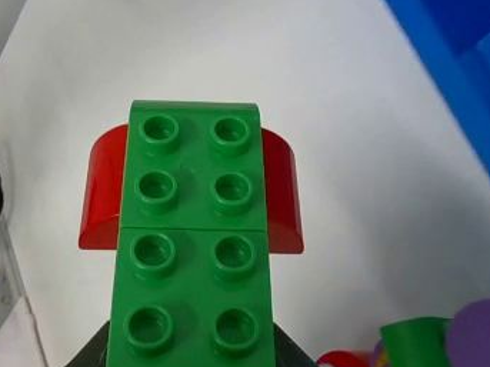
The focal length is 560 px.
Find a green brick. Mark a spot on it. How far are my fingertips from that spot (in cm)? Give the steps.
Where the fingertips would meet: at (191, 334), depth ~ 14.9 cm
Green brick: at (193, 159), depth ~ 12.8 cm
Ahead = object depth - fingertip depth = 12.8 - 14.9 = -2.1 cm
Right of the fingertips ~ 0.1 cm
Down from the fingertips ~ -4.3 cm
Total distance = sqrt(ahead**2 + right**2 + down**2) = sqrt((-2.1)**2 + 0.1**2 + (-4.3)**2) = 4.8 cm
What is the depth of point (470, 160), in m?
0.276
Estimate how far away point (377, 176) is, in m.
0.313
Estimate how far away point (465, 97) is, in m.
0.198
